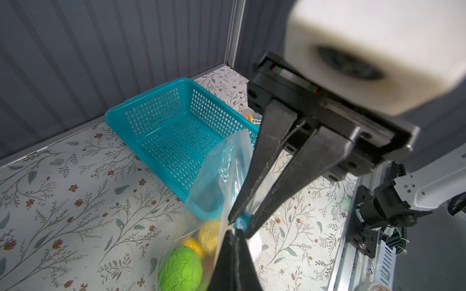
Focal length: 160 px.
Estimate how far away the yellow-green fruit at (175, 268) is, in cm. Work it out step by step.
Actual size ≈ 6.2 cm
Edges: (161, 268), (202, 268)
Apparent size = 202 - 161 = 41 px
Depth = focal length * actual size / apparent size = 160 * 6.2 / 41 = 24.2 cm
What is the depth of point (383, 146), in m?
0.101
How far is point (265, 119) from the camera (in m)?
0.106
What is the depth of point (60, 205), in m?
0.349
